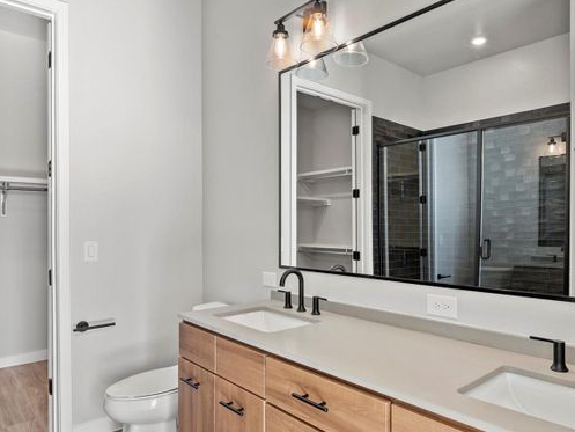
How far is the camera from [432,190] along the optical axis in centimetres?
158

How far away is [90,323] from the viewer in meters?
2.60

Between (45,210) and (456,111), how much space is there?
148 inches

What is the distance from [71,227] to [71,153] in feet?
1.40

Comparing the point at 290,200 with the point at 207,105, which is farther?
the point at 207,105

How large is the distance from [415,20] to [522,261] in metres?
1.00

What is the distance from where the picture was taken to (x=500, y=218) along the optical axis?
1.35 metres

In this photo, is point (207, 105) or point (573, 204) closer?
point (573, 204)

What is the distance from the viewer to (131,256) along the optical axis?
280cm

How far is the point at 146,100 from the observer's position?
2893 millimetres

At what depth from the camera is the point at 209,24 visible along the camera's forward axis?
3046 millimetres

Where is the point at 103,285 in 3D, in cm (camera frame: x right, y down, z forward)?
(-110, 43, 268)

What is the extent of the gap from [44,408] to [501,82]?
334cm

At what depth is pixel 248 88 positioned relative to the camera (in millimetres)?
2658

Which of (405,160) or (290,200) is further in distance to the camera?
(290,200)

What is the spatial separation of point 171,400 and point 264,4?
7.26ft

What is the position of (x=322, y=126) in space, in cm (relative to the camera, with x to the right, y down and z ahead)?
(18, -43, 214)

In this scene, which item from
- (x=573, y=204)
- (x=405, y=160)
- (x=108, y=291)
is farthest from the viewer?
(x=108, y=291)

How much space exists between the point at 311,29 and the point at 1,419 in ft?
9.93

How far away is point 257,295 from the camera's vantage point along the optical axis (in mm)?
2530

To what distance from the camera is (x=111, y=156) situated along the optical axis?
275 cm

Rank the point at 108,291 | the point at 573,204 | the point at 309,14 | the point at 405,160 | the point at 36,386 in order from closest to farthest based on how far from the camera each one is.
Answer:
the point at 573,204 → the point at 405,160 → the point at 309,14 → the point at 108,291 → the point at 36,386

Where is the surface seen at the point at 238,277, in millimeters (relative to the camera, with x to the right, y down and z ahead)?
(-295, 386, 2704)
